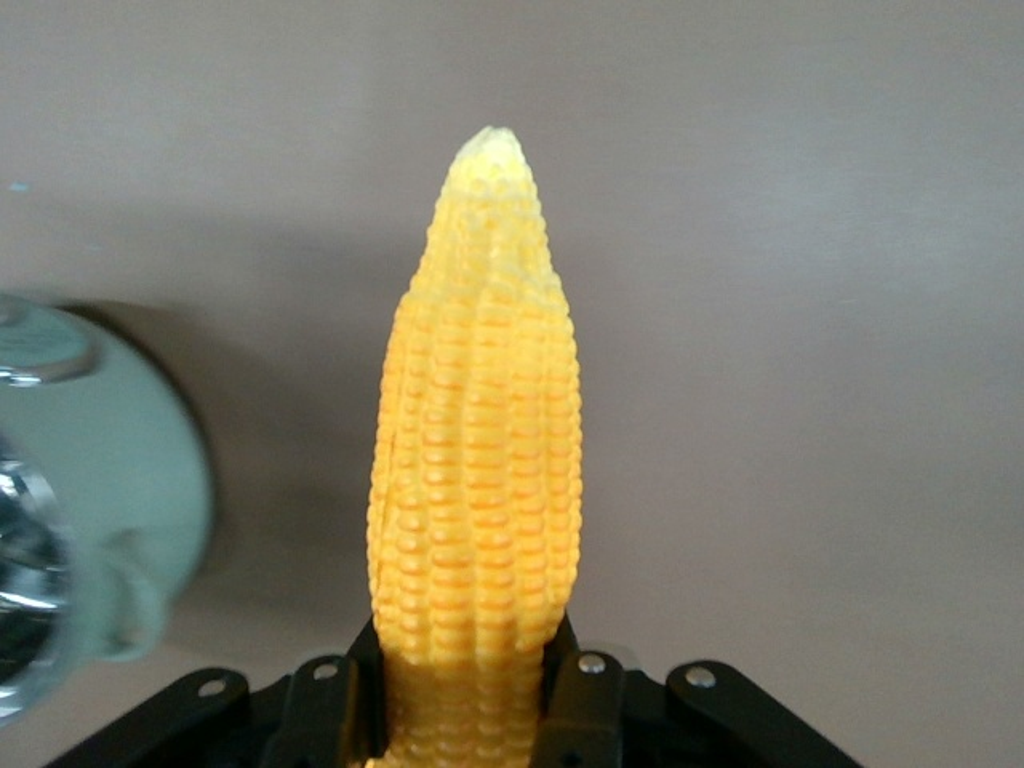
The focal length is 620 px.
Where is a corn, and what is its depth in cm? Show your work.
Position in the image: (474, 496)
Endpoints: (376, 444), (579, 452)
Size in pixels = √((579 - 376)² + (452 - 444)²) = 203 px
Actual size ≈ 4.0 cm
Distance from the camera = focal length × actual size / size in pixels = 620 × 4.0 / 203 = 12.2 cm
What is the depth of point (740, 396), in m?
0.374
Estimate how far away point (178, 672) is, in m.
0.487
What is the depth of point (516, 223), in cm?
12.2
